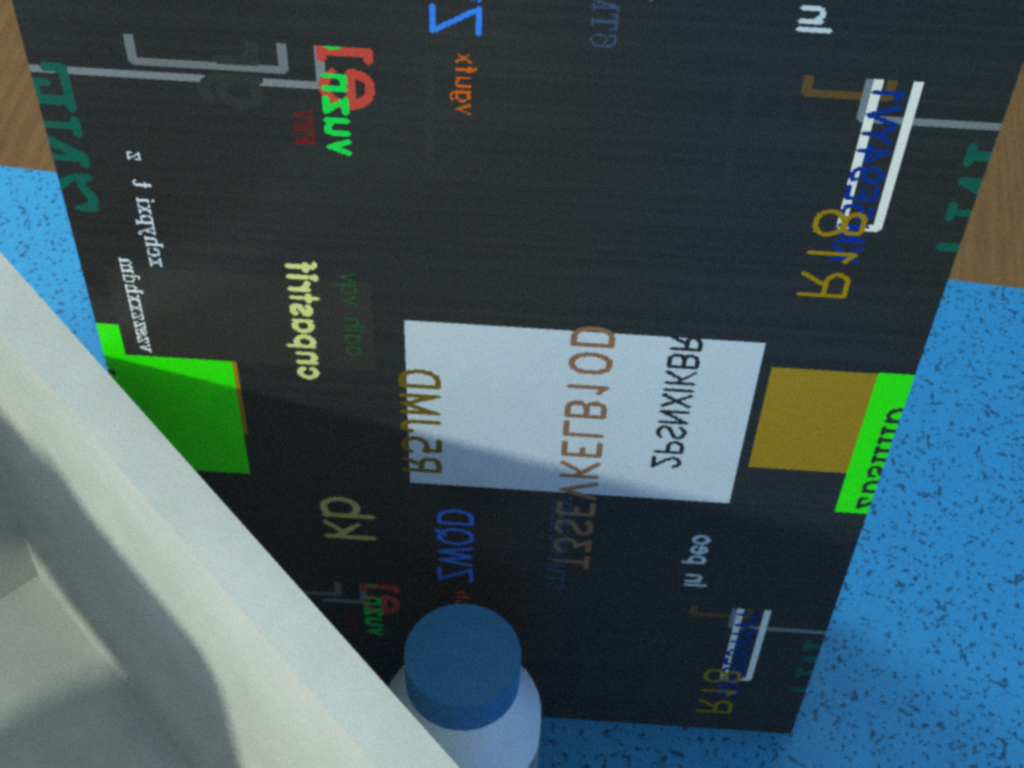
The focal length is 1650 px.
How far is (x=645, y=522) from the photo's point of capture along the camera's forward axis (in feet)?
1.423

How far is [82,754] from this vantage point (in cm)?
50.7

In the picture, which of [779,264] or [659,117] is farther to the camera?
[779,264]

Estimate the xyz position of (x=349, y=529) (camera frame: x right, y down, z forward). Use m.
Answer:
(-0.044, 0.039, 0.445)

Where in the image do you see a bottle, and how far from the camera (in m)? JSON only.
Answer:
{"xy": [471, 688], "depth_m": 0.416}

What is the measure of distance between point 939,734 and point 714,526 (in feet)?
0.466

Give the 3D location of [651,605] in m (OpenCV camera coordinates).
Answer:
(0.039, 0.063, 0.466)

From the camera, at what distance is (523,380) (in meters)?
0.390

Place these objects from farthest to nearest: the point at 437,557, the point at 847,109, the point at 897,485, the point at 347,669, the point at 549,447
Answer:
the point at 897,485 > the point at 437,557 > the point at 549,447 > the point at 347,669 > the point at 847,109

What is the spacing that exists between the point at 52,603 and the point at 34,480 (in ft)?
0.299

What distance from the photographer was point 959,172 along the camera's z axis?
13.01 inches

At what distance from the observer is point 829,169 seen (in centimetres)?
33.2

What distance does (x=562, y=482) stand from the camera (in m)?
0.422

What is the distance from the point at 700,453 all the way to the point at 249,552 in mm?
117

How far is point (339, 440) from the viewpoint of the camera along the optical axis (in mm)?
414

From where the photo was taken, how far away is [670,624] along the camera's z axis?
18.63 inches

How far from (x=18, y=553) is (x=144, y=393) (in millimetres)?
155

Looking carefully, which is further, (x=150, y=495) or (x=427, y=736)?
(x=150, y=495)
